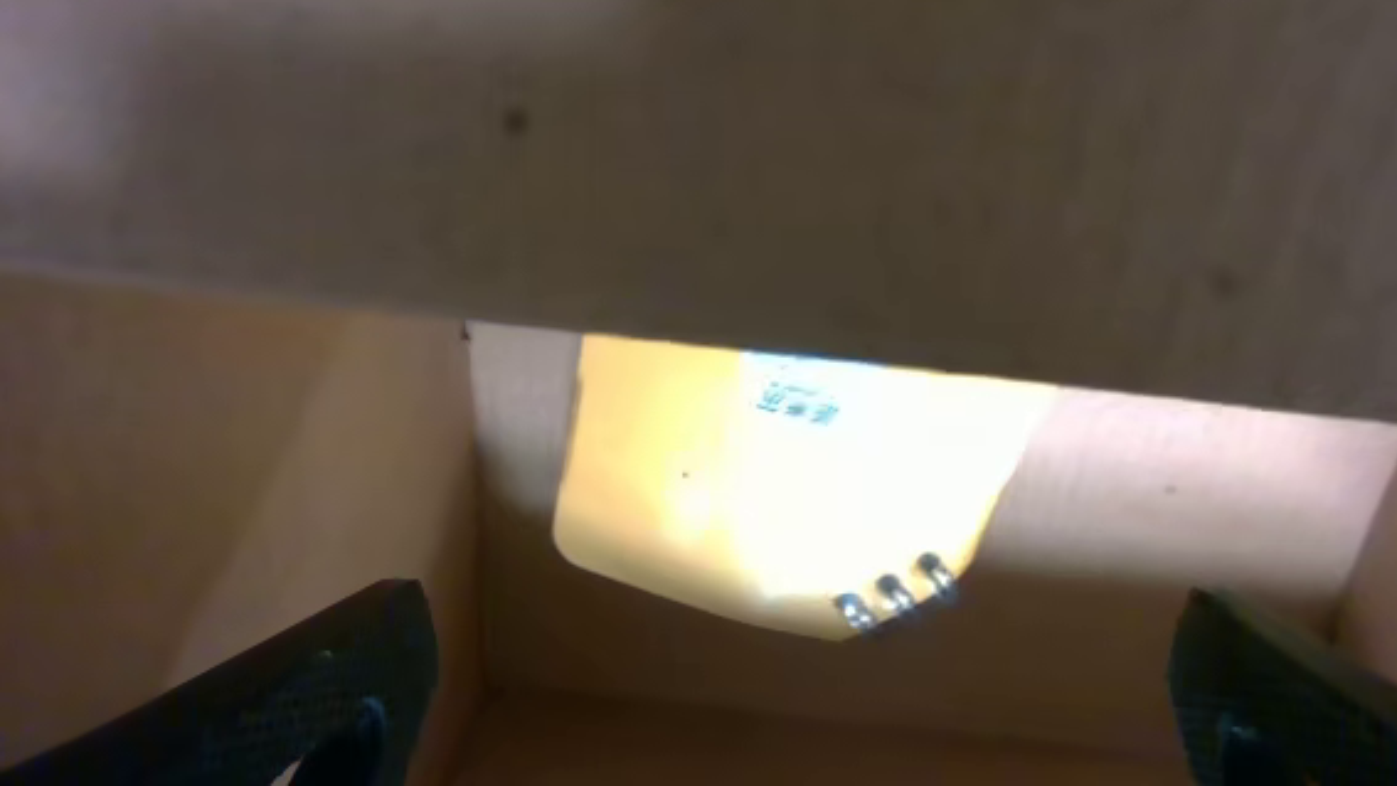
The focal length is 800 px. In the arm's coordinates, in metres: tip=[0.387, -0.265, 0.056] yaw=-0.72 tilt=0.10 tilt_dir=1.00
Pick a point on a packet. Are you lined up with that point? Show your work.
Packet: pixel (784, 491)
Where the gripper would land: (793, 443)
Error right in the picture ≈ -0.002 m
Error up in the picture ≈ -0.010 m
Picture right, in the arm's axes = (cos(yaw), sin(yaw)) = (cos(-0.72), sin(-0.72)) = (0.752, -0.659)
Picture up, in the arm's axes = (-sin(yaw), cos(yaw)) = (0.659, 0.752)
Move = error right · picture right + error up · picture up = -0.002 · (0.752, -0.659) + (-0.010) · (0.659, 0.752) = (-0.008, -0.006) m
Target = tip + move = (0.387, -0.265) + (-0.008, -0.006) = (0.379, -0.271) m
Length of the move = √((-0.008)² + (-0.006)²) = 0.010 m
Lined up (within 0.02 m)? 0.010 < 0.02, so yes
